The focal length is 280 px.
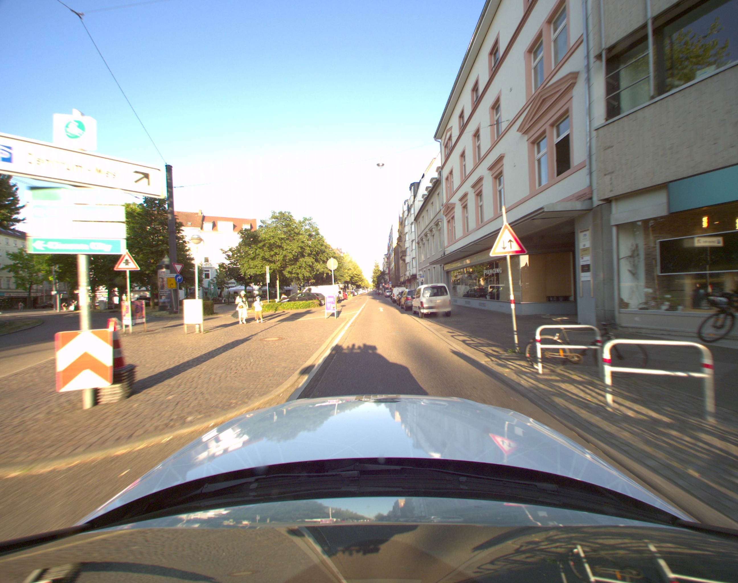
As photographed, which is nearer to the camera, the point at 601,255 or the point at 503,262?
the point at 601,255

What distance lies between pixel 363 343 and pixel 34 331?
63.7ft

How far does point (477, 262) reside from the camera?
17487 millimetres

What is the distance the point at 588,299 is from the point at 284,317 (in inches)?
585

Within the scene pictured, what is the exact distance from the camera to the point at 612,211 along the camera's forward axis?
25.1 ft

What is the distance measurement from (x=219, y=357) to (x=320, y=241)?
28.5 m

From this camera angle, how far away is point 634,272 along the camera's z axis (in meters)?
7.72

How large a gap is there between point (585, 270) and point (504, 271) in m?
5.81

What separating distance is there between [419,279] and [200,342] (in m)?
34.9

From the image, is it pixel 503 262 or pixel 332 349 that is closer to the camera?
pixel 332 349

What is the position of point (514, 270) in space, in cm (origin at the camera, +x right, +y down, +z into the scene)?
(675, -93, 1330)

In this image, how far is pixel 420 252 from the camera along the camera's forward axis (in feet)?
131

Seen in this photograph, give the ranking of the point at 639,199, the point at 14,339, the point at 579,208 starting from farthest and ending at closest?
the point at 14,339 → the point at 579,208 → the point at 639,199

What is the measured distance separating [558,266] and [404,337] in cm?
833

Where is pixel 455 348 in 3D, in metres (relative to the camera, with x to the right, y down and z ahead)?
(2.17, 1.53, 7.36)

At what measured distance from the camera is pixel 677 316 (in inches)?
259

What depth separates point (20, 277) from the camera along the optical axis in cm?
6689

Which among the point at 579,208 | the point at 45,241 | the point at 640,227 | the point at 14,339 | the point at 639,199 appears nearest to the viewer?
the point at 45,241

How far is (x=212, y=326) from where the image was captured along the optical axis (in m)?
12.8

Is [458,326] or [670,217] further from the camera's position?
[458,326]

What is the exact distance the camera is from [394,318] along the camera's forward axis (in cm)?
1523

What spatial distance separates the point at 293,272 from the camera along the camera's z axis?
27.3 metres

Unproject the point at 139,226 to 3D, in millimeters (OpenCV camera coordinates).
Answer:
(-23475, -6275, 27677)
